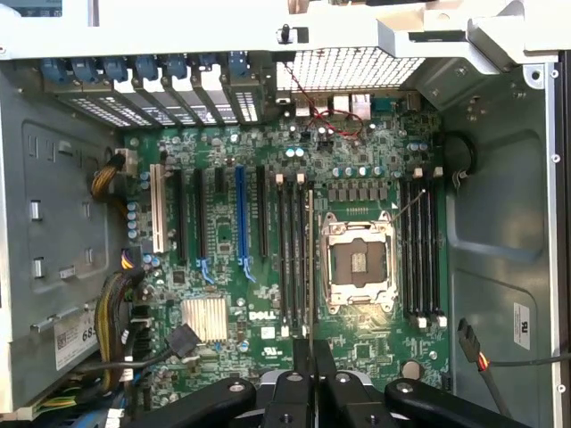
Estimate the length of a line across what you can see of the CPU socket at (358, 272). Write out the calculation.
Physical size ≈ 8.4 cm
Edges: (357, 221), (359, 303)
Apparent size = √((359 − 357)² + (303 − 221)²) = 82 px
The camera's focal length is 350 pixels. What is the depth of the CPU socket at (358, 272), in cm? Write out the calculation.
Depth = focal length × physical size ÷ apparent size = 350 × 8.4 ÷ 82 = 35.9 cm
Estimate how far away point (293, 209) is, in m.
0.359
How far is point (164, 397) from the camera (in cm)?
36.0
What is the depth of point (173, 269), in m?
0.359
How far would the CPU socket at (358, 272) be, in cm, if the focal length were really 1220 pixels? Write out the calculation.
Depth = focal length × physical size ÷ apparent size = 1220 × 8.4 ÷ 82 = 125.0 cm
